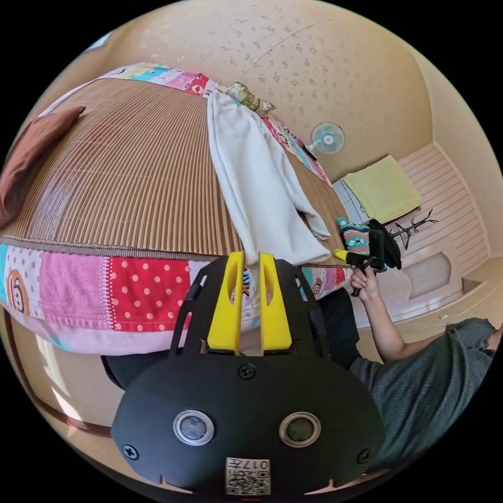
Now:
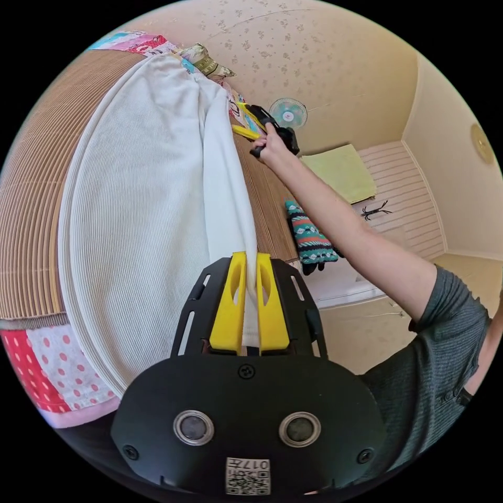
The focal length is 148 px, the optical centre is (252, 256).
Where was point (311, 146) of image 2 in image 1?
[354, 163]
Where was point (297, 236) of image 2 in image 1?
[349, 247]
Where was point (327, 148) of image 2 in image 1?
[369, 163]
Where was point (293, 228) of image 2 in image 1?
[345, 241]
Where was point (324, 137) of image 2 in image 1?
[364, 152]
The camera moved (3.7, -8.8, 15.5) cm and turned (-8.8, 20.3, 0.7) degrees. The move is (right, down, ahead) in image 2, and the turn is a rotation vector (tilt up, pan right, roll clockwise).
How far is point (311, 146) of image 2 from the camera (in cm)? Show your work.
Same point in image 1: (354, 163)
Lens distortion: too large to triangulate
Depth ≈ 178.5 cm
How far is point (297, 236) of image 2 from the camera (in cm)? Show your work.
Same point in image 1: (349, 247)
Lens distortion: too large to triangulate
Depth ≈ 84.9 cm
